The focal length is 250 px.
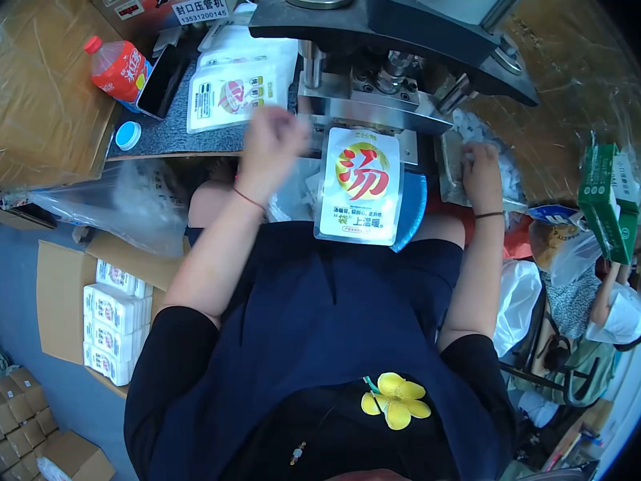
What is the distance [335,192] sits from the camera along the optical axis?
350 millimetres

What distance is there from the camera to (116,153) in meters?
0.361

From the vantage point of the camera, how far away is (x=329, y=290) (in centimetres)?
35.7

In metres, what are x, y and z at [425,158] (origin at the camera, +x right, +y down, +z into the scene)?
(0.211, -0.161, 0.445)

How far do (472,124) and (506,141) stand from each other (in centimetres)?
9.1

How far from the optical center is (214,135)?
38.1 cm

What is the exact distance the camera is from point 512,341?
0.744m

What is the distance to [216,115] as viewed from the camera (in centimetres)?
37.2

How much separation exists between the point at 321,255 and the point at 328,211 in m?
0.108

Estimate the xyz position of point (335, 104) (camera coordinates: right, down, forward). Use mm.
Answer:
(27, -216, 353)

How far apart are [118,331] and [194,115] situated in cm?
83.4

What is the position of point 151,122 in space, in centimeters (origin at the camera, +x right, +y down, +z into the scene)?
(-32.9, -23.8, 36.6)

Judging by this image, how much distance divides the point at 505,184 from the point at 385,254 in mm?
297

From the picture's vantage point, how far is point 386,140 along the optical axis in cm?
35.0

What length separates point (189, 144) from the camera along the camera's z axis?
0.375 metres

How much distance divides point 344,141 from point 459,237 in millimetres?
405

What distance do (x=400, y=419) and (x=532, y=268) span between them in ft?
3.012

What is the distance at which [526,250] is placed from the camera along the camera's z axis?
60.4cm
